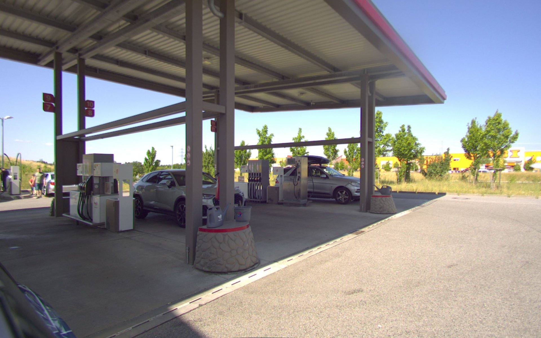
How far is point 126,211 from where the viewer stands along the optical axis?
22.8 ft

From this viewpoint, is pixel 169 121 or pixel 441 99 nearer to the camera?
pixel 169 121

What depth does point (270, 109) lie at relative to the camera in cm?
1982

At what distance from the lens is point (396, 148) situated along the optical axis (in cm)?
2540

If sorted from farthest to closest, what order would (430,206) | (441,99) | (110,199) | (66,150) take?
(441,99) → (430,206) → (66,150) → (110,199)

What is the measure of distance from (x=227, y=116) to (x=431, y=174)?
30.5 metres

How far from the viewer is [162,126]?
6.46 m

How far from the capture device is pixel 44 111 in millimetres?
9368

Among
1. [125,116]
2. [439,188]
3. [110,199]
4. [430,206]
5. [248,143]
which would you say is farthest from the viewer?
[248,143]

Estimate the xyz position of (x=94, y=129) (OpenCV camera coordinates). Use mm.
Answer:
(-4378, -943, 7155)

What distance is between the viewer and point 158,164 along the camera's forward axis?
131ft

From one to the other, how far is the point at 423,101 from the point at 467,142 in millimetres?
15179

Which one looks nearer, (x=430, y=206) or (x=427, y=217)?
(x=427, y=217)

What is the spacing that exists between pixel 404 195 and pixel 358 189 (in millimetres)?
6150

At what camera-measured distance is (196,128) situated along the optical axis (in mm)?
4378

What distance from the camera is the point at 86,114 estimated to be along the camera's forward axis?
1038 centimetres

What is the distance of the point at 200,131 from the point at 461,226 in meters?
6.90

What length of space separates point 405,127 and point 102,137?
25.0 meters

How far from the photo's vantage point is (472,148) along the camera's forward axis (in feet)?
79.7

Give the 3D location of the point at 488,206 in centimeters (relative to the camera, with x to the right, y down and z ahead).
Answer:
(877, 146, 1109)

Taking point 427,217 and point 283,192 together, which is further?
point 283,192

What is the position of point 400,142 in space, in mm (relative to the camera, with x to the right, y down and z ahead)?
(12146, -2244, 25388)

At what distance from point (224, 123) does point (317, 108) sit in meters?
13.3
